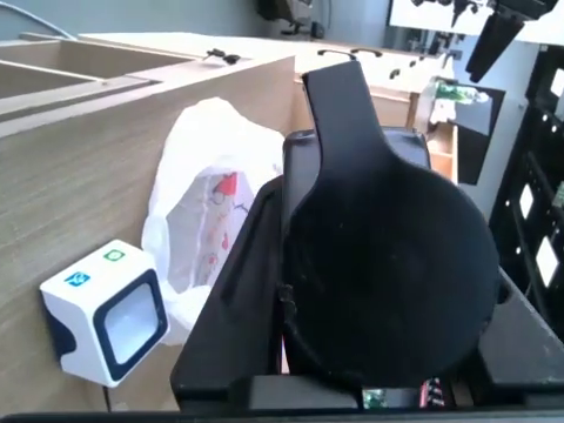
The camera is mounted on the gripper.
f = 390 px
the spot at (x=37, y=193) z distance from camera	13.5 inches
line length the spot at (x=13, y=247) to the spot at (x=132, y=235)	5.3 inches
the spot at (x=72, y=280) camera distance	14.6 inches
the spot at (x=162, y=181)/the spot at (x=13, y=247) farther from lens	the spot at (x=162, y=181)
